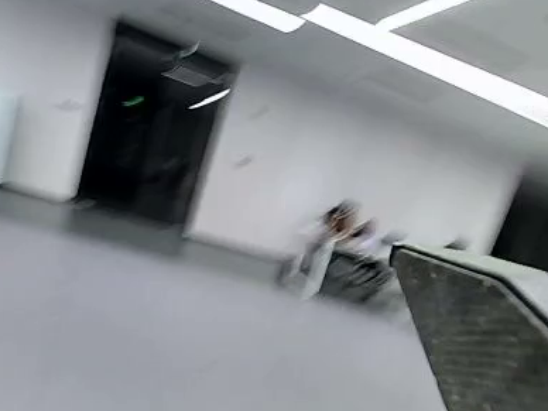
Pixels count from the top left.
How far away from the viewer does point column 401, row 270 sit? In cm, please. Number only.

9.6

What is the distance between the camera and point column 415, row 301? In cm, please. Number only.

9.1

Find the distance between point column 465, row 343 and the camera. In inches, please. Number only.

3.0

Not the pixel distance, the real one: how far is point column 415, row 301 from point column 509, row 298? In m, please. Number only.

0.025

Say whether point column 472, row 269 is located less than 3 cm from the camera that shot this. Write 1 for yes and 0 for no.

0

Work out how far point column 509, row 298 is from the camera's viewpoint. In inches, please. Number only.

2.7

